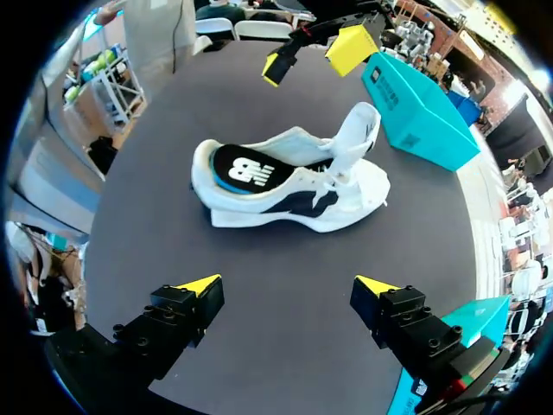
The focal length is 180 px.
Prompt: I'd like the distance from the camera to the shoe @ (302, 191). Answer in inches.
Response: 8 inches

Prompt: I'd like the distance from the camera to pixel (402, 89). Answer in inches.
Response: 11 inches

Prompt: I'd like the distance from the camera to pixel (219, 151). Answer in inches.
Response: 7 inches

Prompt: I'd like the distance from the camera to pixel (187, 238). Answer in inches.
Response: 9 inches

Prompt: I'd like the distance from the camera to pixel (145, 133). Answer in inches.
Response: 11 inches

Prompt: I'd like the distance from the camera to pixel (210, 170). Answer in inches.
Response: 7 inches

